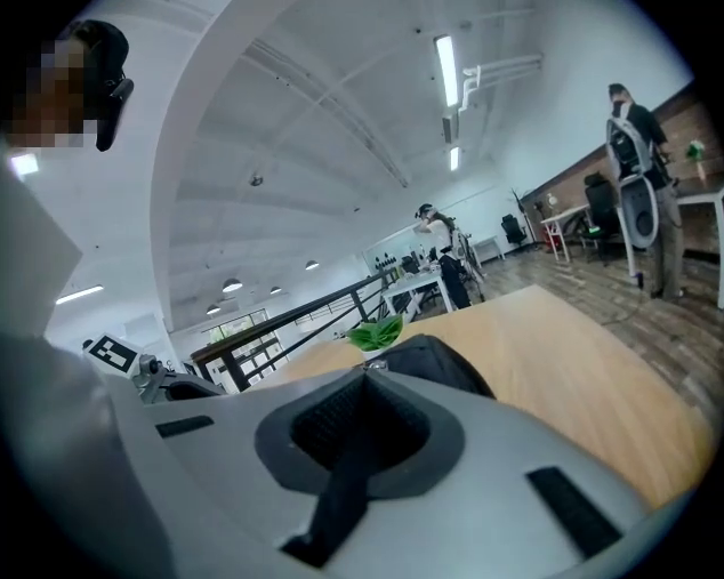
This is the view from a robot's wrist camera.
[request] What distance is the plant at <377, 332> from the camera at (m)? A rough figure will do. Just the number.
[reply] 0.4
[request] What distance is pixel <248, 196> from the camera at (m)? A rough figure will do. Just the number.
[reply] 3.0
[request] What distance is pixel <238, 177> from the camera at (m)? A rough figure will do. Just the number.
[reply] 2.4
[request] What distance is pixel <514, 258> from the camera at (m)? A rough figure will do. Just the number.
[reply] 3.4
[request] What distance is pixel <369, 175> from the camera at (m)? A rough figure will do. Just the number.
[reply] 4.1
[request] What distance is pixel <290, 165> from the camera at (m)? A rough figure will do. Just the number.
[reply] 2.7
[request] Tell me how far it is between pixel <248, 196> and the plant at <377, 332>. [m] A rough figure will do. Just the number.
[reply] 4.1
